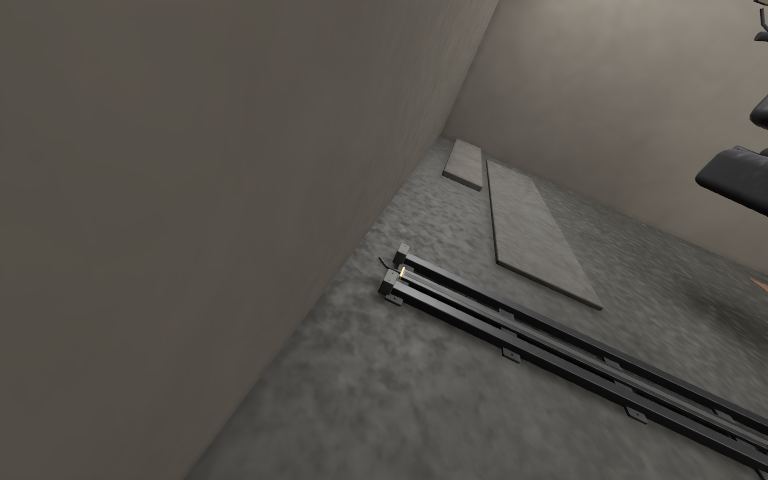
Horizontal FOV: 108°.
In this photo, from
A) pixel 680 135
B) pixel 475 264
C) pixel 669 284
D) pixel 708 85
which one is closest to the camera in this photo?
pixel 475 264

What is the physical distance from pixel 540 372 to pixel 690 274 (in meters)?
2.433

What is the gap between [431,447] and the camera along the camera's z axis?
62.0 cm

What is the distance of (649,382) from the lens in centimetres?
103.9

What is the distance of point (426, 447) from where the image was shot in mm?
617

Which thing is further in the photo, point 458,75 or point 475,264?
point 458,75

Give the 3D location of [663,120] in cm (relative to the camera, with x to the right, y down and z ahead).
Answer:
(285.2, -121.9, 288.4)

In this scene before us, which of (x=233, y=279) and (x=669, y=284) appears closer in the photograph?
(x=233, y=279)

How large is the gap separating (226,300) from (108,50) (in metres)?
0.267

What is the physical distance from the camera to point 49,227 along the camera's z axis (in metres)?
0.141

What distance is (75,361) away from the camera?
0.613 feet

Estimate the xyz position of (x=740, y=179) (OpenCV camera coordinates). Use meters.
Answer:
(1.975, -0.335, 1.566)

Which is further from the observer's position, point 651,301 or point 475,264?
point 651,301

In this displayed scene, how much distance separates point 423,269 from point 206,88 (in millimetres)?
972

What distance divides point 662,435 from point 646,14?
11.536 ft

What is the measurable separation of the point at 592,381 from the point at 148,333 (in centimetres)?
113.5

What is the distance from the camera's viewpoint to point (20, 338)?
0.495 ft

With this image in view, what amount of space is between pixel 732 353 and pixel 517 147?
2.567 meters

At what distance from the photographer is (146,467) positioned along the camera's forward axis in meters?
0.332

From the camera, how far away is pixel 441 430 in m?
0.657

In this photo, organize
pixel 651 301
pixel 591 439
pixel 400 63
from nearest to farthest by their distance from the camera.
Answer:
pixel 400 63 < pixel 591 439 < pixel 651 301

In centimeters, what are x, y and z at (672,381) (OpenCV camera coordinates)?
(104.4, 51.2, 102.3)

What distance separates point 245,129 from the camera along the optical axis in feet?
0.794
